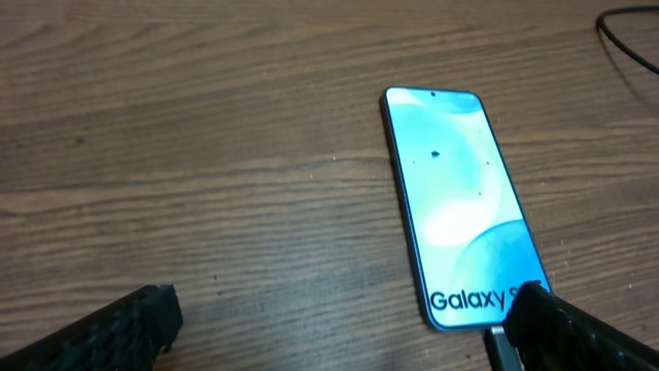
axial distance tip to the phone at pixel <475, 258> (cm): 7
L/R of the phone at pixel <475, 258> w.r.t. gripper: right
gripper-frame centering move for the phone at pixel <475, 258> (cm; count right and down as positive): 8, 4
